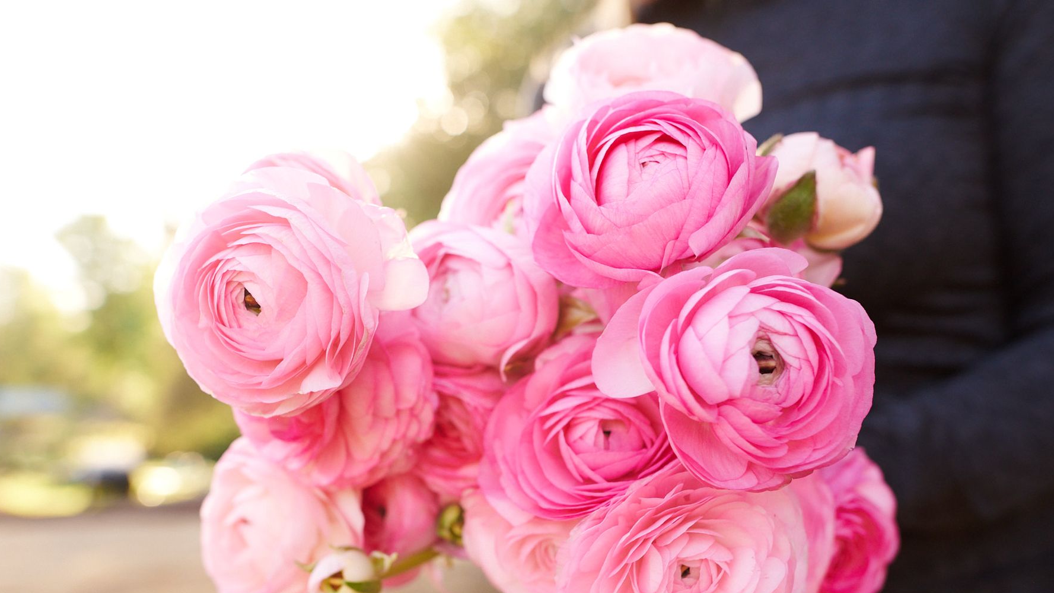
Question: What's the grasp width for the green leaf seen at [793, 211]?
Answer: It measures about 13 mm.

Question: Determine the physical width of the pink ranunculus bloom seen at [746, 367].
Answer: Probably around 67 mm.

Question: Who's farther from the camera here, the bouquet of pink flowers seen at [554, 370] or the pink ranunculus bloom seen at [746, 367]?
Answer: That would be the bouquet of pink flowers.

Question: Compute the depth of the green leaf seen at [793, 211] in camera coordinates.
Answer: Depth: 230 mm.

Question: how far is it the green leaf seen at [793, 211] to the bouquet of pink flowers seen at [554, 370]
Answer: The distance is about 87 mm.

